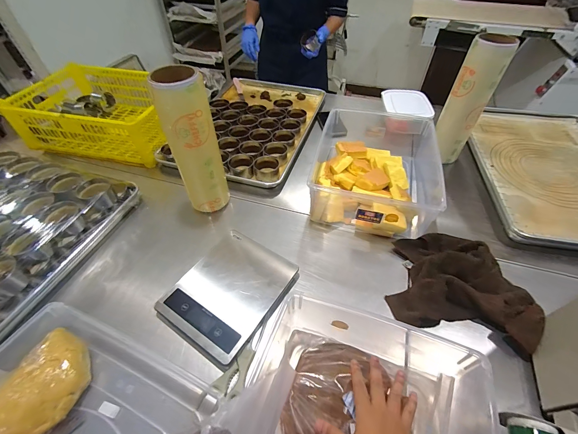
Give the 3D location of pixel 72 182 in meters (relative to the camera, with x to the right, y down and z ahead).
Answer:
(-0.500, -0.079, 0.642)

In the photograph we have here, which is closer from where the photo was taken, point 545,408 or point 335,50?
point 545,408

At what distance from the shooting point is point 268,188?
2.565ft

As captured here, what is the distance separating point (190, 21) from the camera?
6.904ft

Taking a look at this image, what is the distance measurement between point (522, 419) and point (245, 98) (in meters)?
1.146

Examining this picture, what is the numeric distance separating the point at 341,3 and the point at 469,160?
86.7cm

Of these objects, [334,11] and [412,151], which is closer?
[412,151]

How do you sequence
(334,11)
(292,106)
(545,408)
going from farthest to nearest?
(334,11) > (292,106) > (545,408)

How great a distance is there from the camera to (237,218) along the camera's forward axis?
69.9 cm

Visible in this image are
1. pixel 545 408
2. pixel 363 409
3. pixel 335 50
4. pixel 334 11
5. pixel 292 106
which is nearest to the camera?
pixel 363 409

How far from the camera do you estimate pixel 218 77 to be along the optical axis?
115.6cm

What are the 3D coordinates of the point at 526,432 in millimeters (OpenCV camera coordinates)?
(262, 238, 306)

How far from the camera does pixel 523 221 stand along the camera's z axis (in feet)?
2.223

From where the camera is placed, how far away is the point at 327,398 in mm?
414

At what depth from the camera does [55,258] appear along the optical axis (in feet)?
1.819

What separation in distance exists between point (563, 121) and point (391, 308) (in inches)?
37.71

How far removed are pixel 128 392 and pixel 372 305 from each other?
438 mm

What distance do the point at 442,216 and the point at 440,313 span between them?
295 millimetres

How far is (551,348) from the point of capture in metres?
0.430

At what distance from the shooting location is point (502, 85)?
1786 millimetres

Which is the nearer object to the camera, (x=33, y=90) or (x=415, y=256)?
(x=415, y=256)

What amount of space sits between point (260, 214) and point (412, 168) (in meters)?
0.471

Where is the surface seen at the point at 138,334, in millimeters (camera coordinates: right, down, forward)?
(-267, 208, 493)
